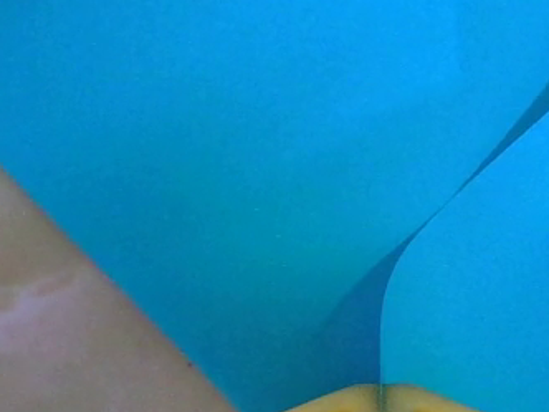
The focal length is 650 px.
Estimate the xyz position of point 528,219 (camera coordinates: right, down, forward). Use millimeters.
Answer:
(39, 2, 96)

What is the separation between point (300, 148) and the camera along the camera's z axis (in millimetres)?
92

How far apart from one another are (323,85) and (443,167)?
22mm

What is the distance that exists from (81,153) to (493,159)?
5.8cm

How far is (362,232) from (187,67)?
0.110ft

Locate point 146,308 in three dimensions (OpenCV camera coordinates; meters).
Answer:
(-0.017, 0.014, 0.091)

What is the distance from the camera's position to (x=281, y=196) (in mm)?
92

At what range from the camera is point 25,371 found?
89 mm

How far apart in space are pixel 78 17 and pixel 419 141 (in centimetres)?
4.9

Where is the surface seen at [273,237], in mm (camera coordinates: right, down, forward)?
(0, 4, 92)

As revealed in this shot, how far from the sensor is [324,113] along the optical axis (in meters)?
0.092

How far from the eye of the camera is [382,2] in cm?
9.2

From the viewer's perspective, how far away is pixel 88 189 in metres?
0.089

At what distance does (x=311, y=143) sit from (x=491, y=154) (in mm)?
28

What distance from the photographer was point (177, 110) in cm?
9.0

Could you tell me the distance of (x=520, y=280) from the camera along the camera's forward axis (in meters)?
0.096

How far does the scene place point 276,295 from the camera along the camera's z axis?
0.092 meters
